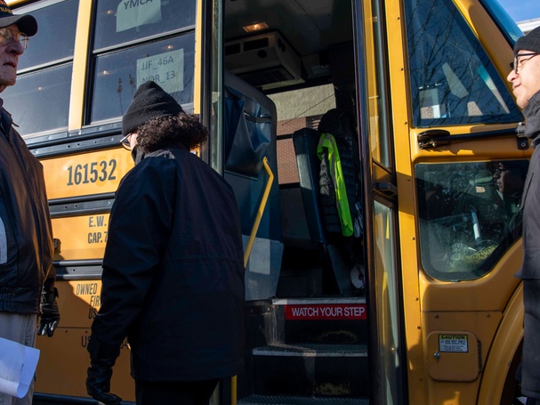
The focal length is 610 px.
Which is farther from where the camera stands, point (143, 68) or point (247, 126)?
point (247, 126)

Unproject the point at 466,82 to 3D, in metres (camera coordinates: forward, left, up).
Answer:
(2.70, -0.85, 0.52)

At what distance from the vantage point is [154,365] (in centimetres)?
188

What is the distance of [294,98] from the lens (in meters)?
5.36

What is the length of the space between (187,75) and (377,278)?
1.47m

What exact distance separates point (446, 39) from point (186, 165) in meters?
1.42

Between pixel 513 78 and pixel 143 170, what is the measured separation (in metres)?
1.27

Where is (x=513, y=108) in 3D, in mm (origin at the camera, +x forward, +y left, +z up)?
(2598, -1008, 393)

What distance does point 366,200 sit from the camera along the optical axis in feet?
7.27

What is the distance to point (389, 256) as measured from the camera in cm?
256

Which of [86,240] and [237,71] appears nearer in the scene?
[86,240]

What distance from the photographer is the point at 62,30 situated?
138 inches

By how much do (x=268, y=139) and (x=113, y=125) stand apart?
1.40 m

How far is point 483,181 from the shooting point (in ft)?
8.46

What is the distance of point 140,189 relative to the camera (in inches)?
77.5

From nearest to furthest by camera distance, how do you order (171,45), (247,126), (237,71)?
1. (171,45)
2. (247,126)
3. (237,71)

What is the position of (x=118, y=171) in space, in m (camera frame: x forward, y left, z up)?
(3.10, 0.79, 0.16)

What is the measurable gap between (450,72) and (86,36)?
78.1 inches

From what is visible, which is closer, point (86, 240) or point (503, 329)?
point (503, 329)

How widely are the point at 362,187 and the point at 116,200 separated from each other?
2.94ft

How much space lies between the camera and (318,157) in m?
4.52

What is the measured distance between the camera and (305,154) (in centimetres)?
453

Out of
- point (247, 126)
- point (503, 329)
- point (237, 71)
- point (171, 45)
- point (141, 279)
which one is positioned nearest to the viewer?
point (141, 279)
